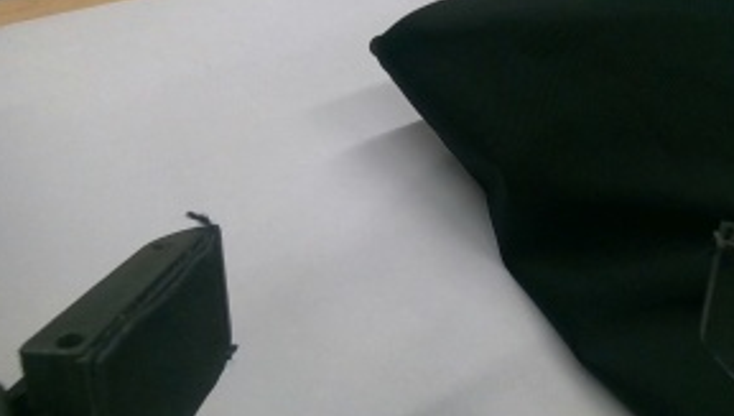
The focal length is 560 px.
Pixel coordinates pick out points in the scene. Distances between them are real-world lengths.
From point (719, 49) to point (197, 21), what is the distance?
25.8 centimetres

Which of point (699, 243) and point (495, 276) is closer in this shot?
point (699, 243)

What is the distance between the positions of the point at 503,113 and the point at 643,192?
0.05 metres

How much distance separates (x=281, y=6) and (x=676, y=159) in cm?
24.1

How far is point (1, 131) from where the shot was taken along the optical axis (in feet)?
0.80

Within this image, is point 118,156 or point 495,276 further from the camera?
point 118,156

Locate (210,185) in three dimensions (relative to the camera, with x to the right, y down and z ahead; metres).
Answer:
(-0.059, -0.009, 0.216)

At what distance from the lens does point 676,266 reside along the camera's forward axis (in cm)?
14.8

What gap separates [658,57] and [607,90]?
0.02m

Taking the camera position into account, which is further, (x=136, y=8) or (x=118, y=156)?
(x=136, y=8)

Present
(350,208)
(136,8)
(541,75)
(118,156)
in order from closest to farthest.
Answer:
1. (541,75)
2. (350,208)
3. (118,156)
4. (136,8)

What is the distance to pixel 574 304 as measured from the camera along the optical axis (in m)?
0.16

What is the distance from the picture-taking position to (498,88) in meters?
0.18

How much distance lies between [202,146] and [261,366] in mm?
109

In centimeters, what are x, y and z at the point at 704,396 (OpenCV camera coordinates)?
(8.3, 4.6, 12.8)

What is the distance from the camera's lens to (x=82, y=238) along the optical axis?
0.20 meters

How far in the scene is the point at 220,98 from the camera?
0.26 meters

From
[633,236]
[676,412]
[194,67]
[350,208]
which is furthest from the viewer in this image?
[194,67]

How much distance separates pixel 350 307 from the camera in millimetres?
173

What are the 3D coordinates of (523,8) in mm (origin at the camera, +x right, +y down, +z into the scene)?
(54, -68, 186)

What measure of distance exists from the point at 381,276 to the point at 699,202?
3.86 inches

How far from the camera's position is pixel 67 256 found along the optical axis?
19.2 centimetres

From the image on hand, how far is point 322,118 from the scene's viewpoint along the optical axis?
245mm
